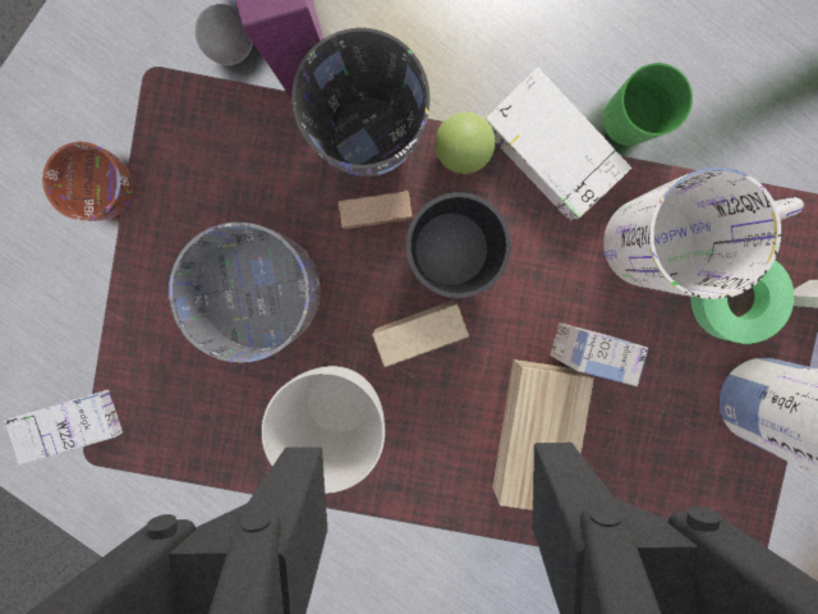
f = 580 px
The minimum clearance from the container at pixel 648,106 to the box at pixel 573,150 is 0.013 m.
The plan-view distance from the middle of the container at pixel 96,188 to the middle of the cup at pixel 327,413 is 0.244 m.
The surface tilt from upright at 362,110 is 90°.
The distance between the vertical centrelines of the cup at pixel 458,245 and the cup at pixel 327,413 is 0.144 m.
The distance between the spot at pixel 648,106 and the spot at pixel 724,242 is 0.117 m.
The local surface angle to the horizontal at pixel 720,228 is 87°.
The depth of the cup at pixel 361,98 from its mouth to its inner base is 0.090 m.
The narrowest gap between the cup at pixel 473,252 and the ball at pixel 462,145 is 0.023 m.
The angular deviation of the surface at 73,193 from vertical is 90°.
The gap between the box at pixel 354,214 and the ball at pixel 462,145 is 0.031 m.
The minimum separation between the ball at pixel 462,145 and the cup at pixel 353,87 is 0.014 m.
